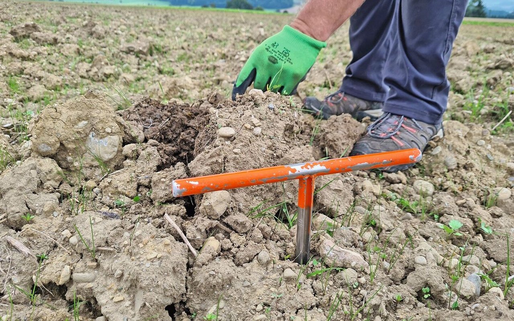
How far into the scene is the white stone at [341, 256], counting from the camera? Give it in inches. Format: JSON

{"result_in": 25.6}

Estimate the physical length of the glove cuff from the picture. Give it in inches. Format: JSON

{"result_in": 3.4}

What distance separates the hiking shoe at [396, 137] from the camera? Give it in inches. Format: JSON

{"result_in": 35.6}

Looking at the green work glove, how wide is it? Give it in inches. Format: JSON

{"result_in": 4.4}

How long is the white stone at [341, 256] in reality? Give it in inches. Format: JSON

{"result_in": 3.1}

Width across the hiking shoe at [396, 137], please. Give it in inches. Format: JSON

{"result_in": 4.7}

